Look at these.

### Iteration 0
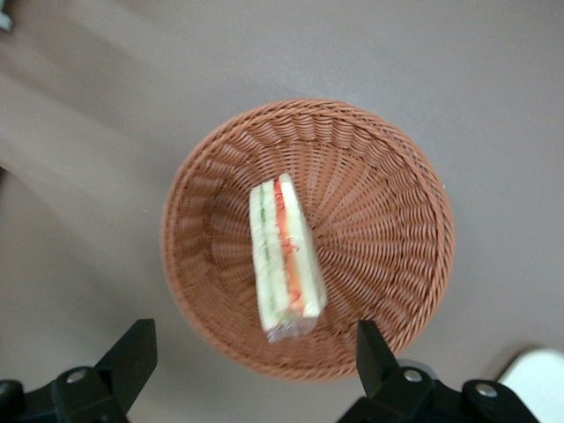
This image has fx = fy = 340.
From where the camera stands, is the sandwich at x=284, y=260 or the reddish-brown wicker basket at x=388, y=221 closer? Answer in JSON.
{"answer": "sandwich"}
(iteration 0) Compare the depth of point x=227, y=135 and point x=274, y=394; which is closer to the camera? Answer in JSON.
{"answer": "point x=227, y=135"}

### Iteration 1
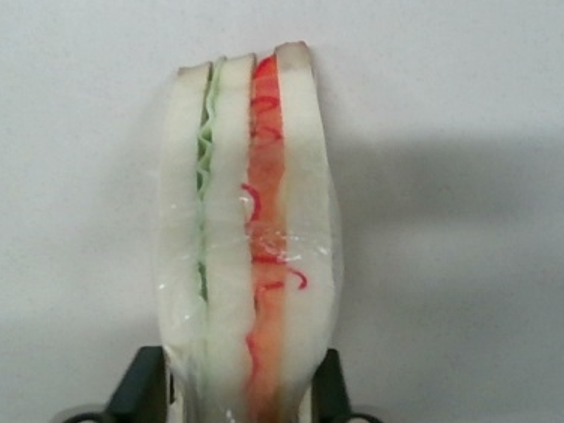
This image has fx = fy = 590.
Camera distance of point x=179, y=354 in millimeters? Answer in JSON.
{"answer_mm": 142}
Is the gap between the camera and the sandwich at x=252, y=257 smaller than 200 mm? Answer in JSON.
{"answer": true}
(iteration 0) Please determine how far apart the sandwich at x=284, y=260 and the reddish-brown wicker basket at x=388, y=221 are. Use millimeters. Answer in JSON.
{"answer_mm": 139}
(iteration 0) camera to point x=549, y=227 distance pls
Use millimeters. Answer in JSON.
{"answer_mm": 373}
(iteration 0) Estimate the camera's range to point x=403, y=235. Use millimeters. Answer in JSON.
{"answer_mm": 371}
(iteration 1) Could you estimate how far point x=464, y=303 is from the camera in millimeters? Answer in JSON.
{"answer_mm": 220}
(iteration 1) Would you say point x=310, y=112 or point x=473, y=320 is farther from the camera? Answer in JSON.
{"answer": "point x=473, y=320"}
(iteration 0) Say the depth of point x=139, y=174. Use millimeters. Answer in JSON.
{"answer_mm": 400}
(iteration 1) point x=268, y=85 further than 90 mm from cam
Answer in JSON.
{"answer": true}
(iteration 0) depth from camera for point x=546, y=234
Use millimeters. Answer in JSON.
{"answer_mm": 374}
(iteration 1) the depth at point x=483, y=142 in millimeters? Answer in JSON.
{"answer_mm": 204}
